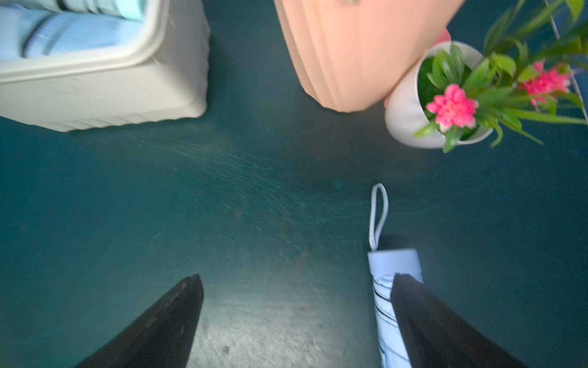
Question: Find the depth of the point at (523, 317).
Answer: 23.1cm

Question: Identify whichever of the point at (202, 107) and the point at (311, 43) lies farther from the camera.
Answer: the point at (202, 107)

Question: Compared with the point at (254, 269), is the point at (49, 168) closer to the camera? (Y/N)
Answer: N

